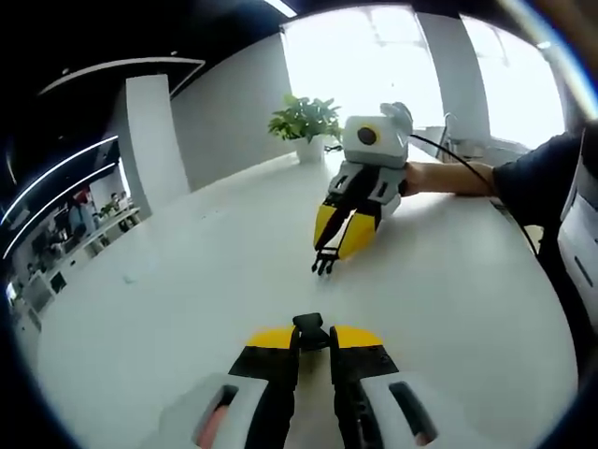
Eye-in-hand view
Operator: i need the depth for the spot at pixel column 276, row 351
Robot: 80 mm.
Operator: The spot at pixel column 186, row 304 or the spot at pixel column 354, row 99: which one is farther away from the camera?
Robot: The spot at pixel column 354, row 99.
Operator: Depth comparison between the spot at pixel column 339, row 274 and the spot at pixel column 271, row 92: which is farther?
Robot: The spot at pixel column 271, row 92.
